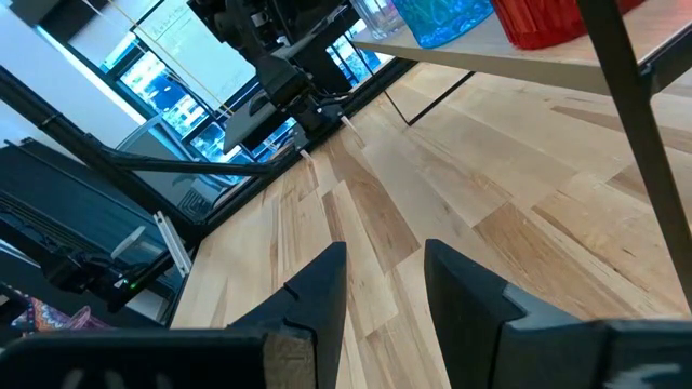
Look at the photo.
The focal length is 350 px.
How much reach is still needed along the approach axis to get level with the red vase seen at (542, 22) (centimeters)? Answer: 5 centimeters.
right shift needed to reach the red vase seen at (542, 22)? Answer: Yes.
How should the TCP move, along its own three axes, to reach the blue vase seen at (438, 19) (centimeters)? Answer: Right: 4 centimeters, up: 8 centimeters, forward: 13 centimeters.
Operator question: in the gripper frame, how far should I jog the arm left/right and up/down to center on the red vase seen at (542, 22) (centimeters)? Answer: Right: 6 centimeters, up: 7 centimeters.
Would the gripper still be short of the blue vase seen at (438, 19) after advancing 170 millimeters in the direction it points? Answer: No.
